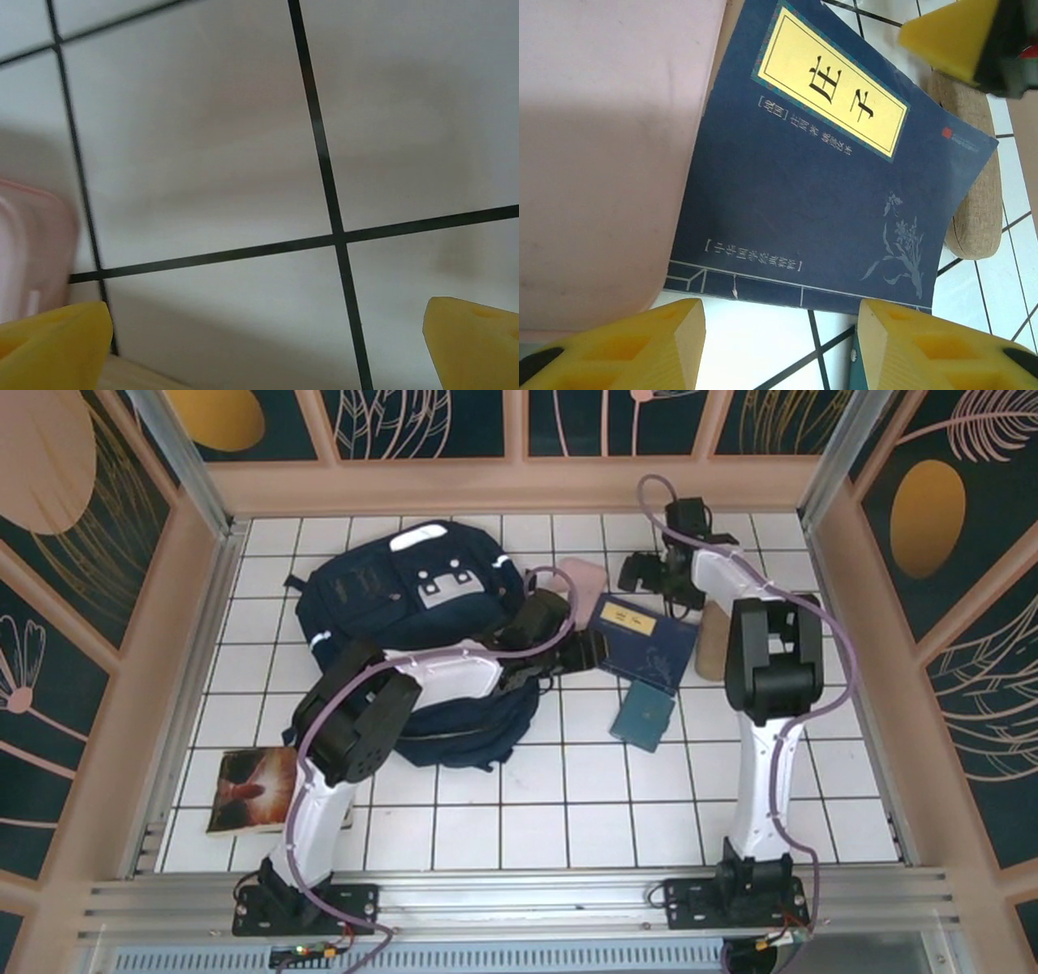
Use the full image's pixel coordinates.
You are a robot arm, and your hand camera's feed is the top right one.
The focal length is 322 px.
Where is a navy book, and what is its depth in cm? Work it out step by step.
Location: (827, 187)
Opposite edges: (809, 310), (868, 44)
Span in the image = √((868 - 809)² + (310 - 44)²) = 272 px
Actual span ≈ 13.1 cm
Depth = focal length × actual span / span in the image = 322 × 13.1 / 272 = 15.5 cm
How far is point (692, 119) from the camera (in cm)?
11.7
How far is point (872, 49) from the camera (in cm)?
15.8
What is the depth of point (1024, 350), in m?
0.064
